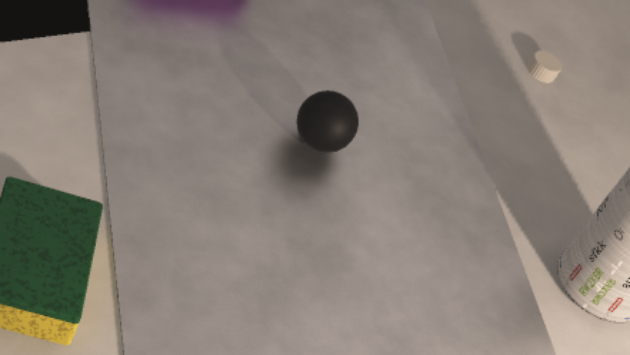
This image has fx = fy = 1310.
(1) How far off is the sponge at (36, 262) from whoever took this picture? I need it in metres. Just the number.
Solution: 0.720
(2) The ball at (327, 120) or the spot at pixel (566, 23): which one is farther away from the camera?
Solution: spot at pixel (566, 23)
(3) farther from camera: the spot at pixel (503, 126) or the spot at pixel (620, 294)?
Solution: spot at pixel (503, 126)
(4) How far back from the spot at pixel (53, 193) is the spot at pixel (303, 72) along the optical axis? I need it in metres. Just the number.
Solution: 0.211
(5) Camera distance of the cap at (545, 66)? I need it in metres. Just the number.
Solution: 1.076
